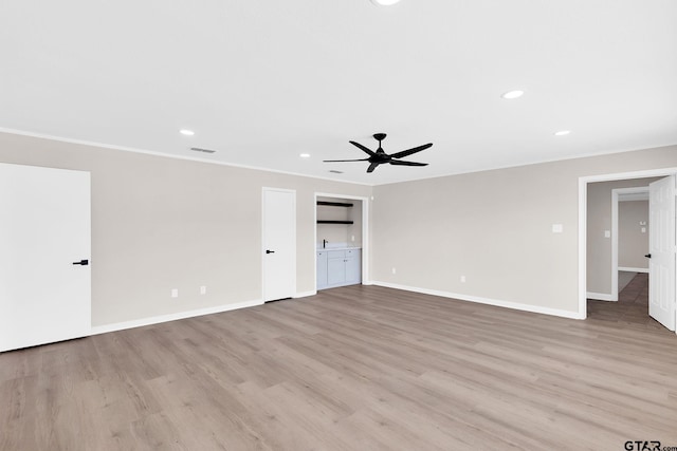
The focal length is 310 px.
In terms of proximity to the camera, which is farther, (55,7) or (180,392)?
(180,392)

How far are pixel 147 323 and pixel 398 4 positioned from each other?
487 cm

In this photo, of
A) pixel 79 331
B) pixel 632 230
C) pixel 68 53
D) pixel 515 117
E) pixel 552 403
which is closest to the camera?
pixel 68 53

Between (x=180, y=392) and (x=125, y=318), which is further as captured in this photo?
(x=125, y=318)

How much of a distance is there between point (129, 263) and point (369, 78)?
13.2 ft

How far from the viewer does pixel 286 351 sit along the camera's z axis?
355 centimetres

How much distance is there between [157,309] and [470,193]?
18.6 ft

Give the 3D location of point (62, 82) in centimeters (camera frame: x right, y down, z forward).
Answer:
(-212, -110, 242)

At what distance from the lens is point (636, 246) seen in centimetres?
966

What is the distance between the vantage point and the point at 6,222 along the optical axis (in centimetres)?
347

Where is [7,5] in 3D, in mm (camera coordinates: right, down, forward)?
(-1652, -1099, 1572)

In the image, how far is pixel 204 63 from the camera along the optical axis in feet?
6.98

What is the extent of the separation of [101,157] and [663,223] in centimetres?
774

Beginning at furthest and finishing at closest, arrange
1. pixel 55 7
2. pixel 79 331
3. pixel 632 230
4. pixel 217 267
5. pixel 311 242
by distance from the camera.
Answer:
pixel 632 230 → pixel 311 242 → pixel 217 267 → pixel 79 331 → pixel 55 7

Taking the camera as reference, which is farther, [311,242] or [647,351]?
[311,242]

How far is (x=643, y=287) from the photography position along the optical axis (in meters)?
7.05

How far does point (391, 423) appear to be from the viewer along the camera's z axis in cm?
224

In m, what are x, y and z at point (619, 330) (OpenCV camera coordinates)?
(3.76, 1.40, 4.21)

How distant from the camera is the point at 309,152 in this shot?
459 cm

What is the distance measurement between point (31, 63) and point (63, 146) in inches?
86.6

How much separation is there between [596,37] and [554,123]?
1.68m

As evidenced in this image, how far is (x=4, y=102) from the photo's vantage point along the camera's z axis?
2807mm

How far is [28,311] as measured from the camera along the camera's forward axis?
3576mm
